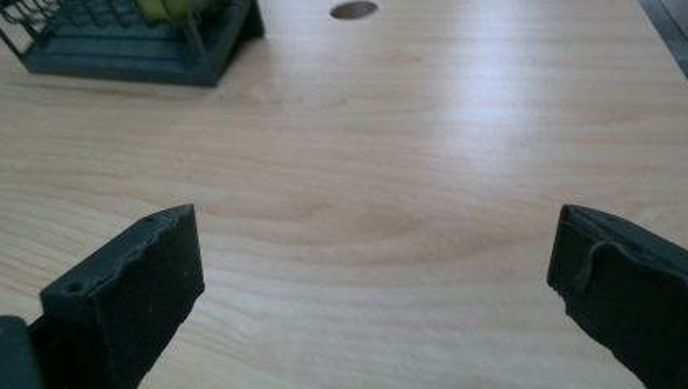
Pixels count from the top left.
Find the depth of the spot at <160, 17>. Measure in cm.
27.3
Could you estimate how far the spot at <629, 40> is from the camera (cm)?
26.3
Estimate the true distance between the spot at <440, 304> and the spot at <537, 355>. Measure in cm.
3.8
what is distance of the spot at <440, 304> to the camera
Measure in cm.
14.8
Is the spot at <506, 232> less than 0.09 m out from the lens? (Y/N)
N
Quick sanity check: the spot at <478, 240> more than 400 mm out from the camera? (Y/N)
N
